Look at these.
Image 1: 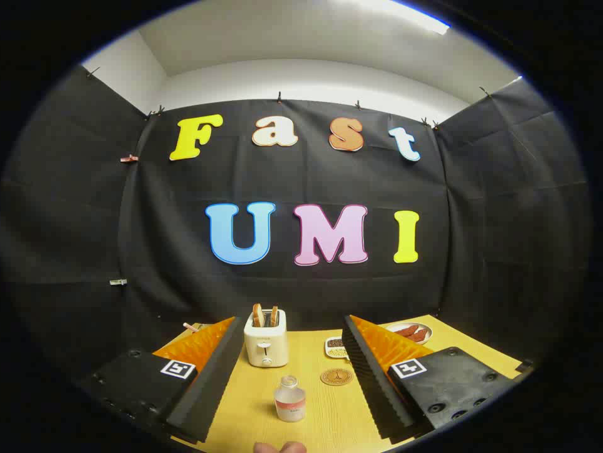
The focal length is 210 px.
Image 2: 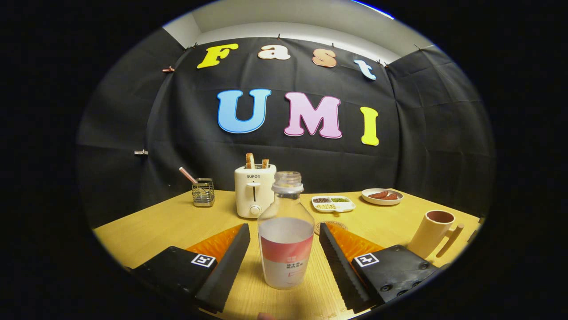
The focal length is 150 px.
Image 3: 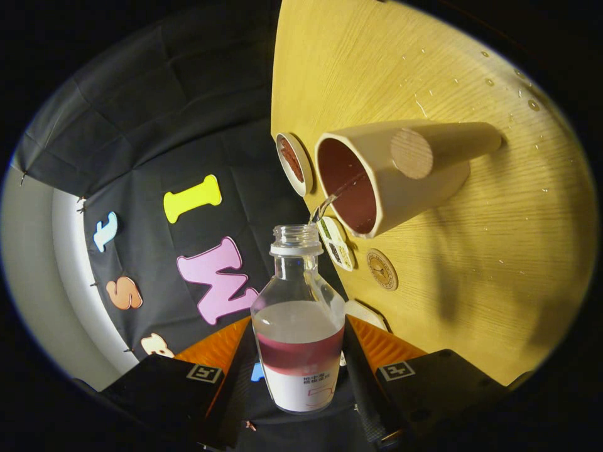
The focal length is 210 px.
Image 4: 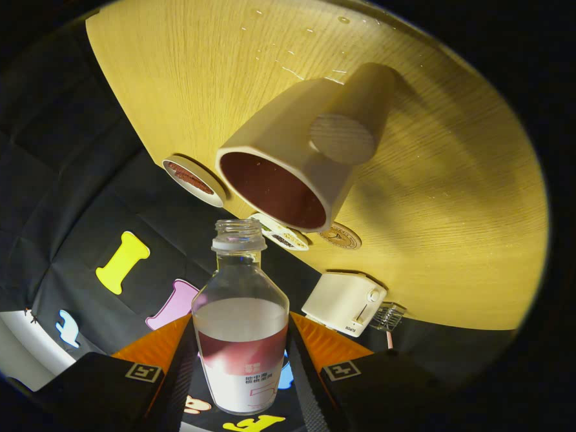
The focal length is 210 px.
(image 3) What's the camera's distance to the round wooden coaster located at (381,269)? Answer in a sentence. The distance from the camera to the round wooden coaster located at (381,269) comes out to 36.5 centimetres.
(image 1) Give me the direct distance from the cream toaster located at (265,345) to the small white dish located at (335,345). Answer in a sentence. The segment joining the cream toaster located at (265,345) and the small white dish located at (335,345) has a length of 26.8 centimetres.
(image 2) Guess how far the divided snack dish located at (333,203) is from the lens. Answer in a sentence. From the lens, the divided snack dish located at (333,203) is about 49.4 centimetres away.
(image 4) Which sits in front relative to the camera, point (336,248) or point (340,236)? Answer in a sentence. Comparing point (336,248) with point (340,236), the nearer to the camera is point (340,236).
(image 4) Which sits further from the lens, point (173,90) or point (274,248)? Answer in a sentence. Comparing how far point (274,248) and point (173,90) are from the camera, the farther is point (274,248).
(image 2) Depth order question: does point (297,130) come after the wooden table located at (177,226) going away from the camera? Yep.
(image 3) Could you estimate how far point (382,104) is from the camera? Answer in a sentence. Point (382,104) sits 19.5 centimetres from the camera.
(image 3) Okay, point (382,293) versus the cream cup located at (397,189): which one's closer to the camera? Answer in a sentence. Comparing point (382,293) and the cream cup located at (397,189), the smaller distance from the camera belongs to the cream cup located at (397,189).
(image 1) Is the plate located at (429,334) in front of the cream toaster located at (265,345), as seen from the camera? Nope.
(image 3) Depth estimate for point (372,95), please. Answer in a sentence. The distance from the camera to point (372,95) comes out to 19.8 centimetres.
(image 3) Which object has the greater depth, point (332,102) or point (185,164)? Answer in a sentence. Between point (332,102) and point (185,164), the more distant from the lens is point (185,164).
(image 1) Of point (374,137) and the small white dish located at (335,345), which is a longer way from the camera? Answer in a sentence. Of point (374,137) and the small white dish located at (335,345), the one farther from the camera is point (374,137).
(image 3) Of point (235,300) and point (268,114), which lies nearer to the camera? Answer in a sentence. Point (235,300) and point (268,114) differ in depth, and the closer of them is point (235,300).
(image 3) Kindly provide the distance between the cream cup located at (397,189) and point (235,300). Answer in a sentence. distance from the cream cup located at (397,189) to point (235,300) is roughly 78.8 centimetres
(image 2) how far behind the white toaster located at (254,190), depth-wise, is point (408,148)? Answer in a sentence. Depth-wise, point (408,148) exceeds the white toaster located at (254,190) by 48.9 centimetres.
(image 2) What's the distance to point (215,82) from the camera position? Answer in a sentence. The distance from the camera to point (215,82) comes out to 64.4 centimetres.
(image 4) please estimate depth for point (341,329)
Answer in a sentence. The photo places point (341,329) at a depth of 41.2 centimetres.
